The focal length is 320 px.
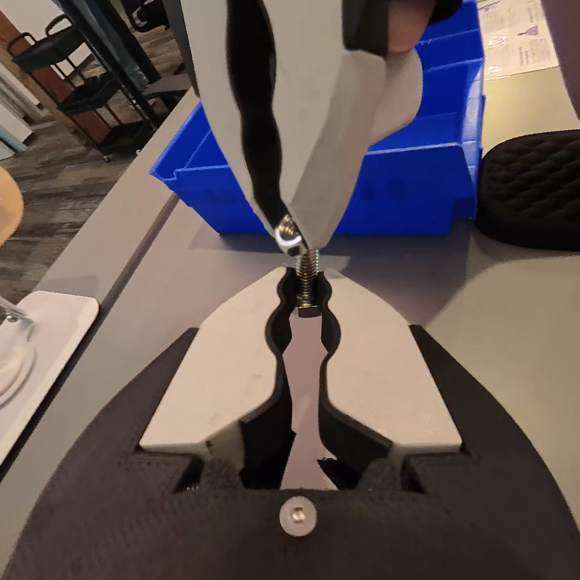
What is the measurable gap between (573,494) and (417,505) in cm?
19.7

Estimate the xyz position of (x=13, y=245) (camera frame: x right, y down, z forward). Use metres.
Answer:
(-1.876, -0.304, 2.328)

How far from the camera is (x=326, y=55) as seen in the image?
7.3 centimetres

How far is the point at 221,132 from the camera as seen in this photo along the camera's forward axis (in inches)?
4.50

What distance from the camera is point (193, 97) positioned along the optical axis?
0.68 meters

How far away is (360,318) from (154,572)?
72mm

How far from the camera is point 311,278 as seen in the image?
0.415 ft

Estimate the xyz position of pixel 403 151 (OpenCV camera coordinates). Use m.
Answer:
(0.079, -0.094, 0.213)

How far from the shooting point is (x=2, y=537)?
0.29 meters

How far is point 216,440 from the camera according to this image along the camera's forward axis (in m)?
0.07

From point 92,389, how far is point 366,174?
0.34m

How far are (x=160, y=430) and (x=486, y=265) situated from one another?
27.2cm

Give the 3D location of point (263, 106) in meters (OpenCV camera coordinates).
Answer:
(-0.008, -0.061, 0.107)

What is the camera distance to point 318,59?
0.245 ft

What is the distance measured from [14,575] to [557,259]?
1.047 feet

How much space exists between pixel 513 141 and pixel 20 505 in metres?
0.56

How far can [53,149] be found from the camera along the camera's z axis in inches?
122.48

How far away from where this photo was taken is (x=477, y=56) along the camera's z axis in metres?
0.32
